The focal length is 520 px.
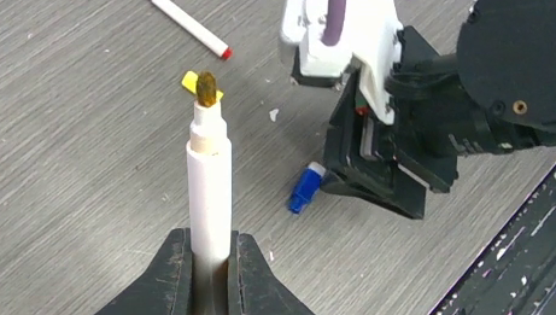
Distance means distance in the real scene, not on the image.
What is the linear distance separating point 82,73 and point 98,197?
89 millimetres

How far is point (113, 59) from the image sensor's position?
1.199 ft

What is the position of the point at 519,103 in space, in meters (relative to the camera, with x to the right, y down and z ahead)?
(0.082, -0.018, 0.191)

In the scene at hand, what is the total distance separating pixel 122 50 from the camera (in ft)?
1.21

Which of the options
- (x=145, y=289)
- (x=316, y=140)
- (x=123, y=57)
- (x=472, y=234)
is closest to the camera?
(x=145, y=289)

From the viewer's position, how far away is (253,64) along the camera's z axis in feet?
1.33

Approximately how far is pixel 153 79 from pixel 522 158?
31.9 cm

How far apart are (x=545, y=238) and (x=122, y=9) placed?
38.7cm

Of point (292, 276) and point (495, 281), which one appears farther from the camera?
point (495, 281)

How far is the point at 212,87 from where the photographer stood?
0.317ft

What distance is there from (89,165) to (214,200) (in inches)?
10.20

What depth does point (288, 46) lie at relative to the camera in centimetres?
24.5

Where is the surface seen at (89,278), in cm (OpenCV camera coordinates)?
(-12.2, 7.8, 32.2)

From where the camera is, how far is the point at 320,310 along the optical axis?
0.37 m

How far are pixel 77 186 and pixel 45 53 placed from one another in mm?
97

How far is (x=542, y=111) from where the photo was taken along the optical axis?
186 mm

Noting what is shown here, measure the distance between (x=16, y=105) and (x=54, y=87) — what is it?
2.9cm

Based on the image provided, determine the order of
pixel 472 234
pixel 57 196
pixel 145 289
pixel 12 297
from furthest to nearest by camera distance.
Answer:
pixel 472 234
pixel 57 196
pixel 12 297
pixel 145 289

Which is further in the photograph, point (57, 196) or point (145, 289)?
point (57, 196)

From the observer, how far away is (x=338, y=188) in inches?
14.70

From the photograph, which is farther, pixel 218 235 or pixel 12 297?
pixel 12 297

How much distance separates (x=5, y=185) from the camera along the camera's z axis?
31.7cm

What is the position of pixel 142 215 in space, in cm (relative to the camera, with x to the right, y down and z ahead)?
(-9.2, 3.9, 34.5)
